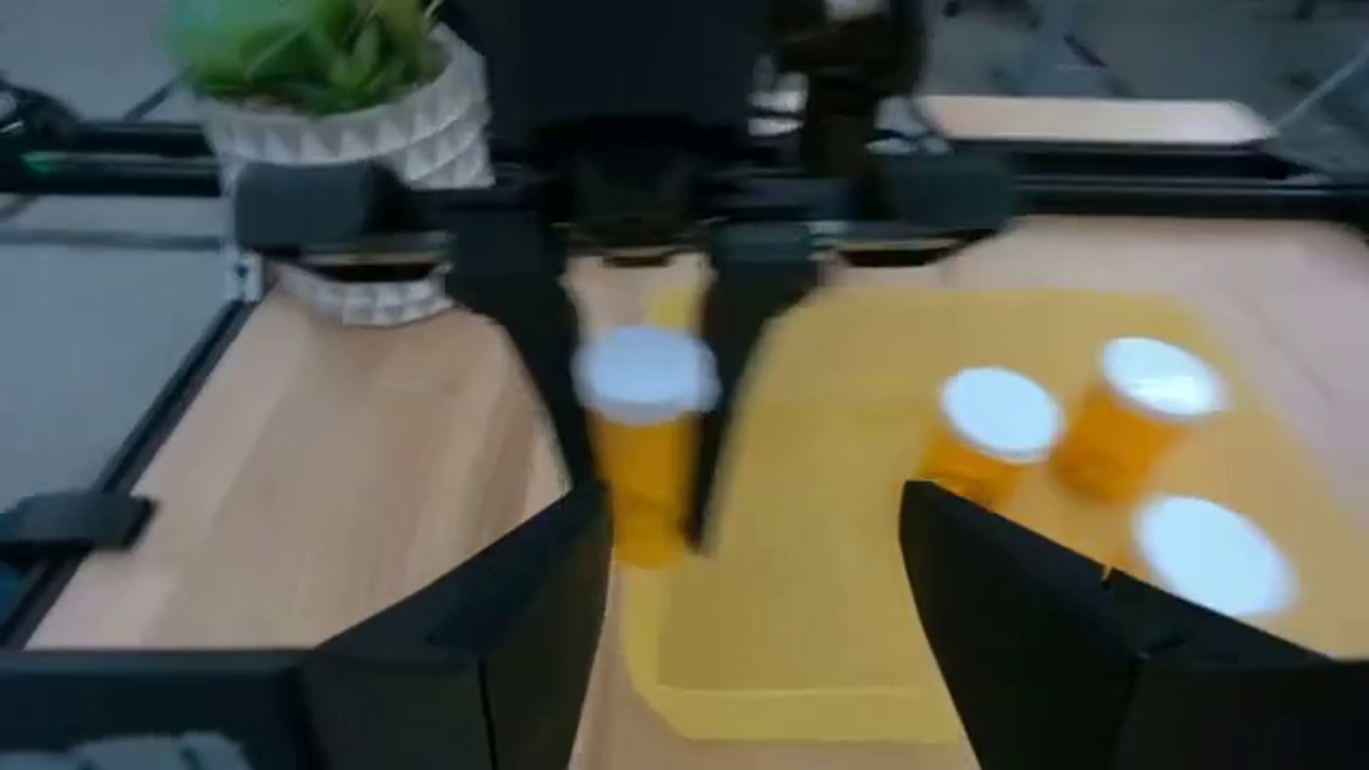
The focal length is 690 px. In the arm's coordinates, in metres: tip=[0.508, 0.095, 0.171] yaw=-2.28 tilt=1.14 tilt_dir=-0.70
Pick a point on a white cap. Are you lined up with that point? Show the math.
White cap: at (644, 366)
Spot straight below the gripper: below the picture
Gap right in the picture ≈ -0.020 m
Gap up in the picture ≈ 0.041 m
Picture right, in the arm's axes = (cos(yaw), sin(yaw)) = (cos(-2.28), sin(-2.28)) = (-0.651, -0.759)
Picture up, in the arm's axes = (-sin(yaw), cos(yaw)) = (0.759, -0.651)
Move = gap right * picture right + gap up * picture up = -0.020 * (-0.651, -0.759) + 0.041 * (0.759, -0.651) = (0.044, -0.012) m
Target = tip + move = (0.508, 0.095) + (0.044, -0.012) = (0.552, 0.083) m
Length of the move = sqrt(0.044^2 + (-0.012)^2) = 0.046 m
Lined up (within 0.02 m)? 0.046 >= 0.02, so no
